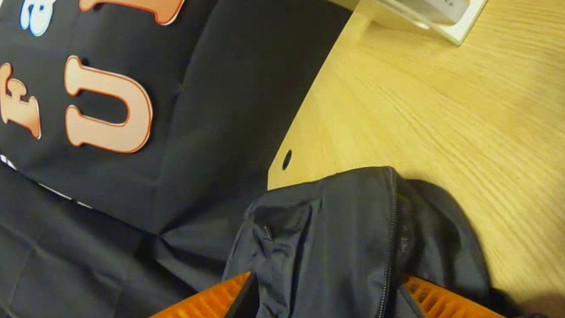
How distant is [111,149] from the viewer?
0.746 m

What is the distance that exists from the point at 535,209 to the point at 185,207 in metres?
0.989

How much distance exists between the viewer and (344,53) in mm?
537

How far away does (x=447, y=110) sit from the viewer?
0.215 metres

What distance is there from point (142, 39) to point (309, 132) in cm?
50.0

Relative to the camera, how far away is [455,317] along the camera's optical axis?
0.073m

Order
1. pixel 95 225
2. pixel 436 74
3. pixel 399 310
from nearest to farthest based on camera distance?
pixel 399 310 < pixel 436 74 < pixel 95 225

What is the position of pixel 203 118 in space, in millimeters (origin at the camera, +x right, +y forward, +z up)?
(-224, 728, 129)

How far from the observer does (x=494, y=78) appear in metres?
0.165

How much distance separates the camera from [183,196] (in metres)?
0.901

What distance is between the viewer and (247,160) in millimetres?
842

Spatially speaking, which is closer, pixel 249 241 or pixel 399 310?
pixel 399 310

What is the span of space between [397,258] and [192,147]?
2.427 ft

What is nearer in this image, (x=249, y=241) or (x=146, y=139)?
(x=249, y=241)

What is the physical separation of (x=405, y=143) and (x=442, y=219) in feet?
0.419

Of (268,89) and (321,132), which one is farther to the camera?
(268,89)

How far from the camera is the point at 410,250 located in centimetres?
13.9

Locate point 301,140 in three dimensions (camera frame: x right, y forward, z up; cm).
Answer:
(4.3, 63.1, 5.0)

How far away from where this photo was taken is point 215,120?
736 mm

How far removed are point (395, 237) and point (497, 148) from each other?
0.111m

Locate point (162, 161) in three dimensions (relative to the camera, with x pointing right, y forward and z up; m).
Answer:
(-0.386, 0.801, -0.006)

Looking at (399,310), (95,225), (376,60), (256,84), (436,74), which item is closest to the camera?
(399,310)

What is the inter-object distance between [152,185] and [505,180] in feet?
3.091
